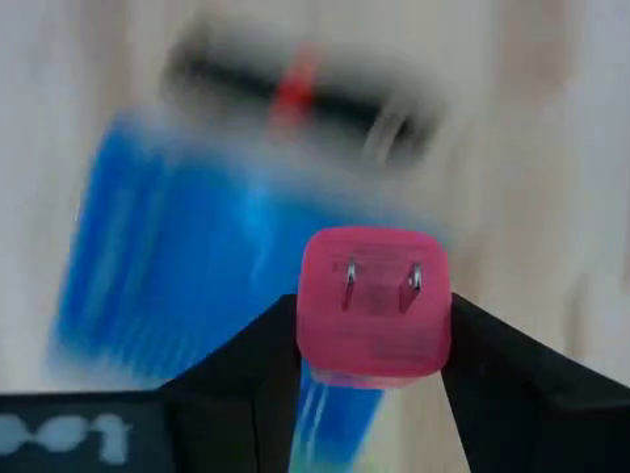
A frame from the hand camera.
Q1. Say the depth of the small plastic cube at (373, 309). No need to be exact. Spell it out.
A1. nine centimetres

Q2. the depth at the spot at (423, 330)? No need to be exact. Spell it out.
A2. eight centimetres

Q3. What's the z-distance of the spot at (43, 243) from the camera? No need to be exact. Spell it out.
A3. twenty-seven centimetres

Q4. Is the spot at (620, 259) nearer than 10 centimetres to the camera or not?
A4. no

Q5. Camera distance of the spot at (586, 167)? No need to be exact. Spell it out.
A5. twenty-two centimetres

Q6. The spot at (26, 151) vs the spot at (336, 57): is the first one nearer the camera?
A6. no

